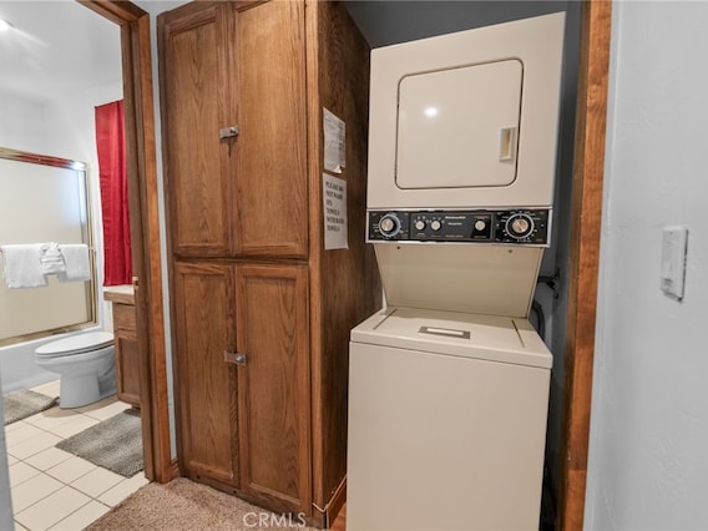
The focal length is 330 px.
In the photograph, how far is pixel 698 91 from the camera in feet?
1.90

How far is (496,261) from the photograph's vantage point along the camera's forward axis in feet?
4.46

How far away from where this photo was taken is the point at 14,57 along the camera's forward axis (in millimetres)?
2333

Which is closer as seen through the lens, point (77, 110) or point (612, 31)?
point (612, 31)

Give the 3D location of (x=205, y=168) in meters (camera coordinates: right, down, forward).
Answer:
(-0.71, -0.46, 1.54)

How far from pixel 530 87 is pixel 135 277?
6.27 ft

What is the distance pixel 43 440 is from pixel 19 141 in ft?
8.75

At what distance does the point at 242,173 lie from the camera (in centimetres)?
147

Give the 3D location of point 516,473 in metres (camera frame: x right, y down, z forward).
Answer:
(0.54, 0.69, 1.13)

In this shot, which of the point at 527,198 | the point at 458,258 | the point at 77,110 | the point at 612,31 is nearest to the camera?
the point at 612,31

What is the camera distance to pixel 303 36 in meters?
1.32

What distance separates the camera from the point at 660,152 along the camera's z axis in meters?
0.70

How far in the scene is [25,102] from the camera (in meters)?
2.98

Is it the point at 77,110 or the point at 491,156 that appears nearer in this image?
the point at 491,156

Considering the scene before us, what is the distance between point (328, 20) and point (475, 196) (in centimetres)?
95

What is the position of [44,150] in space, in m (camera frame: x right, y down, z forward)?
(-3.03, -1.13, 3.10)

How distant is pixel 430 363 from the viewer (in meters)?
1.20

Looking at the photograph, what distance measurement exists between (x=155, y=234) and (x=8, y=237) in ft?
7.79

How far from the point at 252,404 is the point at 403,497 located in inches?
29.2

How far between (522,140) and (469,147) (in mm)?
173

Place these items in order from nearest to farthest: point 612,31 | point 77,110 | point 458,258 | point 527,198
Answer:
point 612,31, point 527,198, point 458,258, point 77,110

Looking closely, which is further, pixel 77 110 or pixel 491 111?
pixel 77 110

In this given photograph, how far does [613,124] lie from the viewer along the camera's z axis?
932 millimetres
